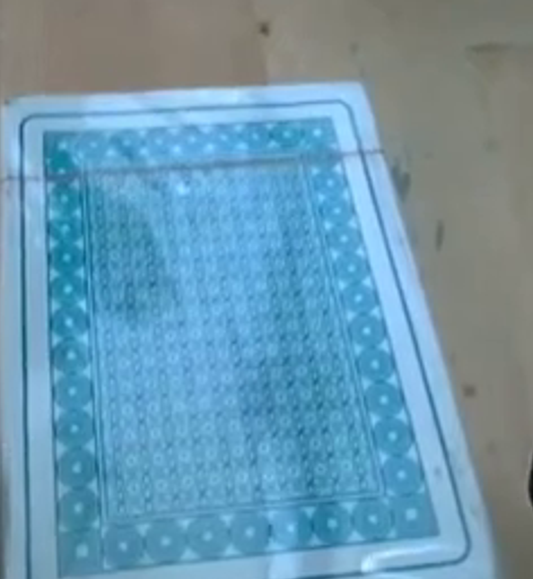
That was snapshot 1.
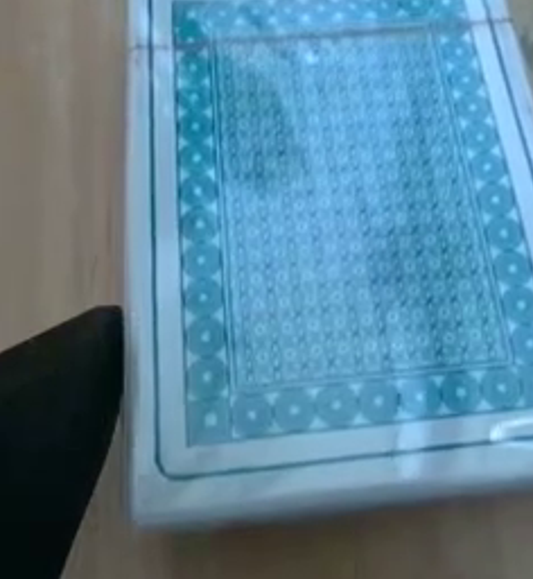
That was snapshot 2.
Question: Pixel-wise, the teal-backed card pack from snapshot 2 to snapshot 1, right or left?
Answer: left

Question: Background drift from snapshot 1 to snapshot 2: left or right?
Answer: right

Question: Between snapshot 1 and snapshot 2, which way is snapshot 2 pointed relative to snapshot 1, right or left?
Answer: left

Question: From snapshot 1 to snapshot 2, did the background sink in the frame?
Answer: no

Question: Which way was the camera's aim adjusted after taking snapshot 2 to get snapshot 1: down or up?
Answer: up

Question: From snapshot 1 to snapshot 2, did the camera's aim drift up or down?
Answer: down

